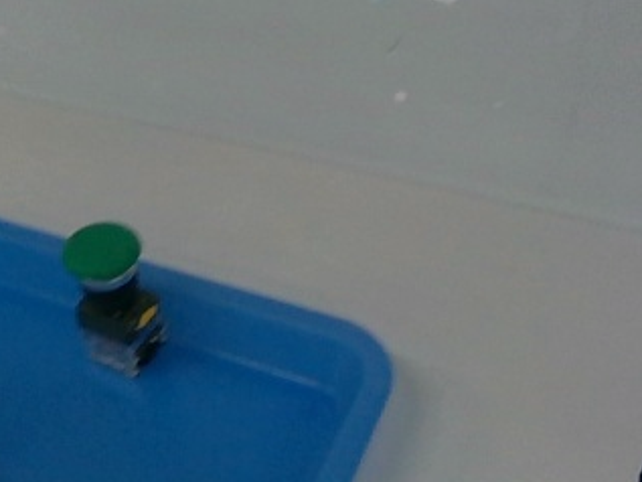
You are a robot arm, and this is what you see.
**How much distance separates the camera from pixel x=497, y=79 in cm?**
around 52cm

**Checking: how far is pixel x=128, y=288 from pixel x=480, y=365 in cm?**
around 18cm

**does pixel x=480, y=365 exceed 90cm in distance from the camera
(yes/no)**
no

**Looking at this photo, what's the depth of pixel x=333, y=389 in cm?**
around 40cm

**Pixel x=523, y=468: more than 80cm from the lens or not? (yes/no)**
no

**20cm — is pixel x=128, y=288 closer than that to the camera? (yes/no)**
no

